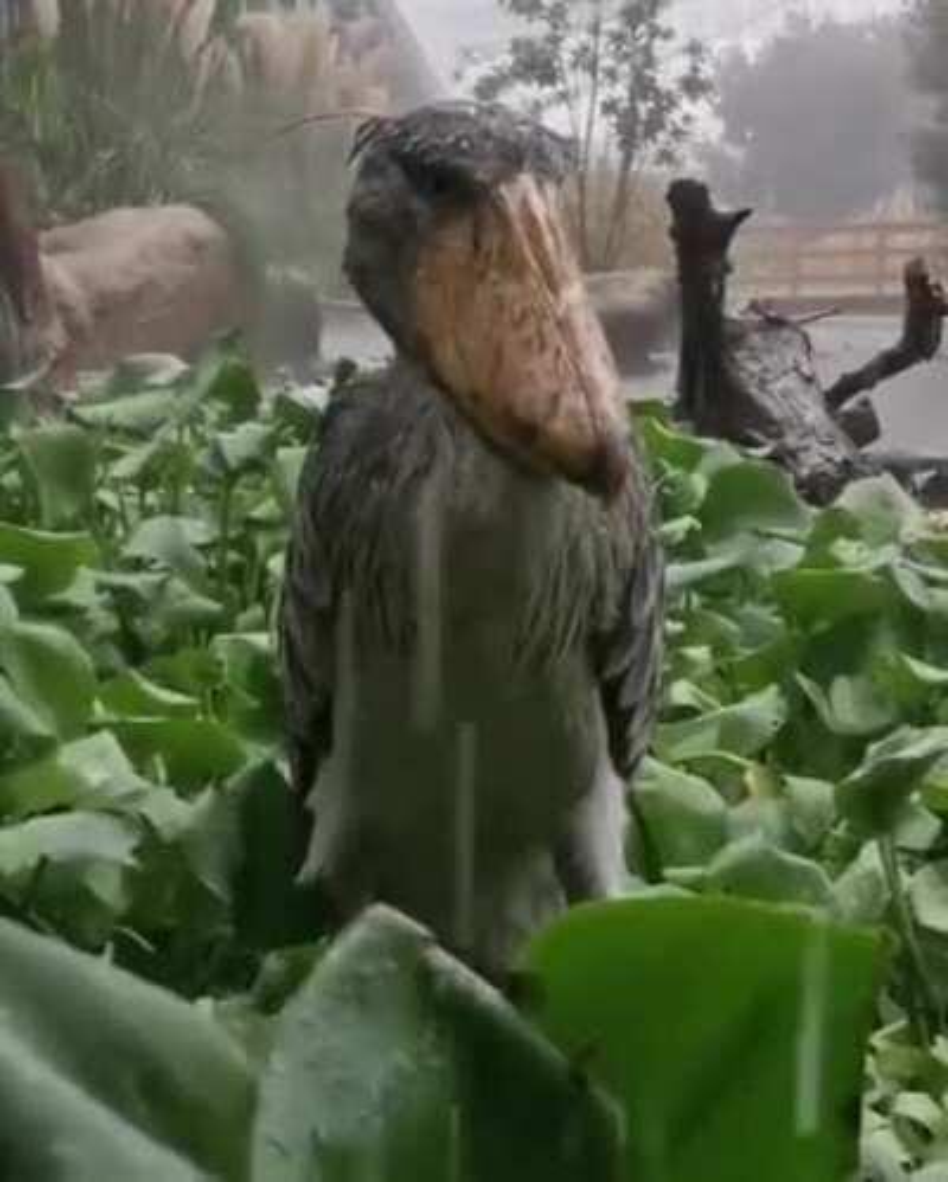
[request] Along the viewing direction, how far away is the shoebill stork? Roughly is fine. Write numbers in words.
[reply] three hundred six centimetres
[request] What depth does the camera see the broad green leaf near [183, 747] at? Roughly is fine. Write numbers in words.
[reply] three hundred seventy-seven centimetres
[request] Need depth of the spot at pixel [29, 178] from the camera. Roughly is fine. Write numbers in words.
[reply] five hundred eight centimetres
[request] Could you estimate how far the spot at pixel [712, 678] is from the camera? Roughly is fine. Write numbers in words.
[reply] four hundred thirty-nine centimetres
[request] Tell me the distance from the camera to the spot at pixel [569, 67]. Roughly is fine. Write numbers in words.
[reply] four hundred twenty-one centimetres
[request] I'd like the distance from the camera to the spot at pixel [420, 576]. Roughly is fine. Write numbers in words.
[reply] three hundred nine centimetres
